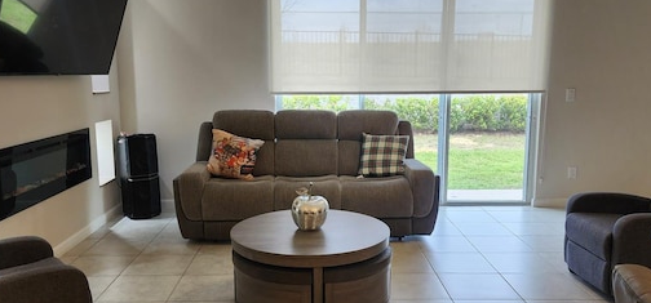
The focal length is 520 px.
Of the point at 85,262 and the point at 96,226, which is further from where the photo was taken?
the point at 96,226

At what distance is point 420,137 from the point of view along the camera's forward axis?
5.31m

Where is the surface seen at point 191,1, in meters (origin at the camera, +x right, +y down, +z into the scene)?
(-1.27, -1.42, 4.89)

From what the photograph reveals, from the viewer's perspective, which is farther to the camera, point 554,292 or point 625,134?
point 625,134

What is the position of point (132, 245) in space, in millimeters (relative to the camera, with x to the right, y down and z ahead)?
(-1539, 751, 4083)

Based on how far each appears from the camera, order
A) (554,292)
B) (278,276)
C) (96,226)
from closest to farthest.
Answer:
(278,276), (554,292), (96,226)

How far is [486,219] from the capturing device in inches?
190

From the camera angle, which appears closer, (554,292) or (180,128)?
(554,292)

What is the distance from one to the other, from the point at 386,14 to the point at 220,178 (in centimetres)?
221

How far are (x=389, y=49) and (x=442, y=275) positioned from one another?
2377mm

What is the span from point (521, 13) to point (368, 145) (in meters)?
2.00

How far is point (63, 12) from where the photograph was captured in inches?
138

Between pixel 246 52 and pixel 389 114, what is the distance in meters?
1.52

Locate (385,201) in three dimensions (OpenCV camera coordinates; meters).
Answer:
(0.47, 0.39, 4.04)

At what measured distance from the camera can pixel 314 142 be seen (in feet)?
15.2

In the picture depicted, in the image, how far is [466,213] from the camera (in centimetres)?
504

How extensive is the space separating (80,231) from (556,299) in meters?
3.55

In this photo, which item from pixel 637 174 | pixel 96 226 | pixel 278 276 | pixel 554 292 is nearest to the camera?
pixel 278 276

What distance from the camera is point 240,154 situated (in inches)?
171

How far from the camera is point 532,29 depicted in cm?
497

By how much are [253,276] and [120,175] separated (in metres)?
2.61

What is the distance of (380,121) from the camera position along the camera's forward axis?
4.62 m

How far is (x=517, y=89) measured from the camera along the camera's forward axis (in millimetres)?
5067
